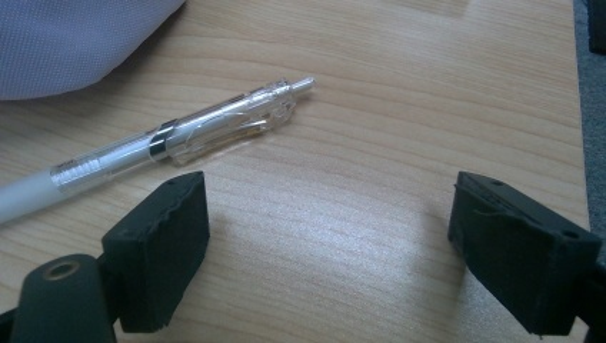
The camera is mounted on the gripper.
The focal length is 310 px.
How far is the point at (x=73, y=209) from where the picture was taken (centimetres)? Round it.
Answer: 11 cm
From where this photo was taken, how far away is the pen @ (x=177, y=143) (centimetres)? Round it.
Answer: 11 cm
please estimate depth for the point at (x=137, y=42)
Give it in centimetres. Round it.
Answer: 12 cm
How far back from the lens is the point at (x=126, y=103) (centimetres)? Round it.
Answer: 13 cm
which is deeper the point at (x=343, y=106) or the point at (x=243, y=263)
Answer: The point at (x=343, y=106)
